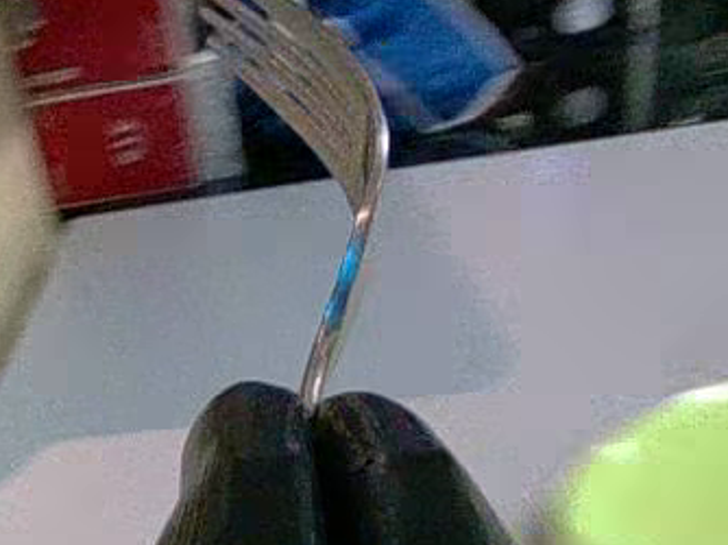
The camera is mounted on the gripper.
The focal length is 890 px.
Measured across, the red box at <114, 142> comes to 137 mm.
